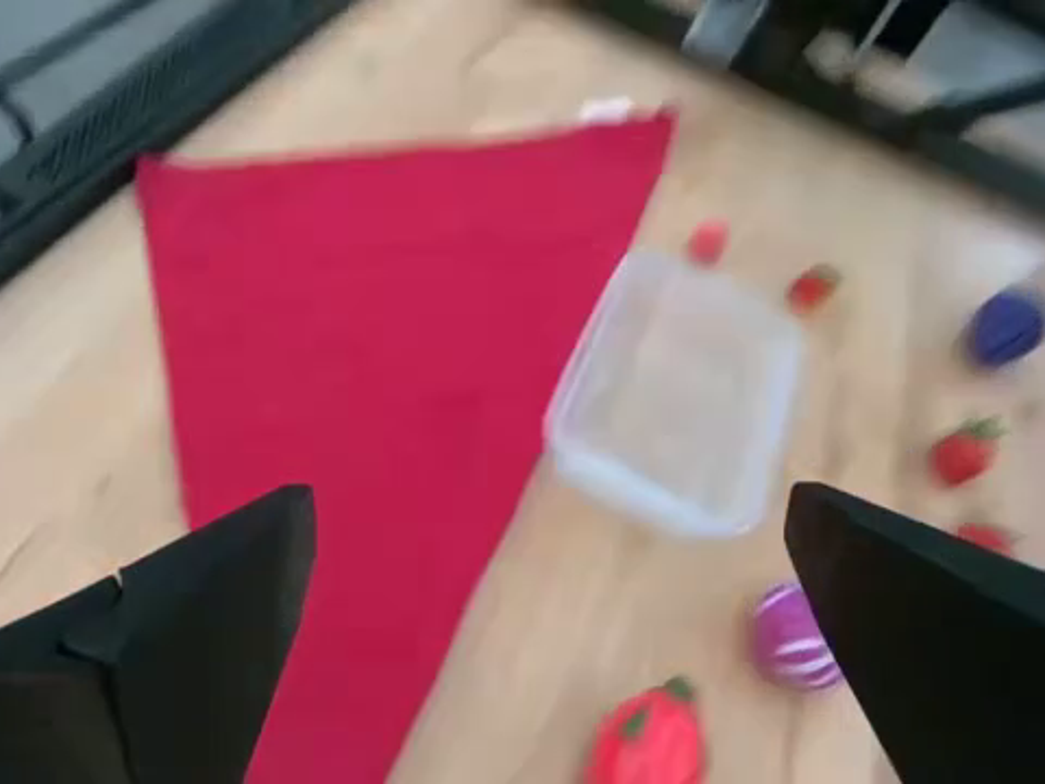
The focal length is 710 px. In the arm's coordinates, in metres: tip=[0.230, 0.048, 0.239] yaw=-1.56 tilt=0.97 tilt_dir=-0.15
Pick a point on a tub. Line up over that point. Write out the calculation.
Tub: pixel (682, 393)
Where the gripper would land: (398, 751)
Error right in the image: about 0.169 m
Error up in the image: about 0.216 m
Image right, in the arm's axes = (cos(yaw), sin(yaw)) = (cos(-1.56), sin(-1.56)) = (0.011, -1.000)
Image up, in the arm's axes = (-sin(yaw), cos(yaw)) = (1.000, 0.011)
Move = error right * image right + error up * image up = 0.169 * (0.011, -1.000) + 0.216 * (1.000, 0.011) = (0.218, -0.167) m
Goal = tip + move = (0.230, 0.048) + (0.218, -0.167) = (0.448, -0.119) m
Length of the move = sqrt(0.218^2 + (-0.167)^2) = 0.275 m
Already lined up (within 0.02 m)? 0.275 >= 0.02, so no
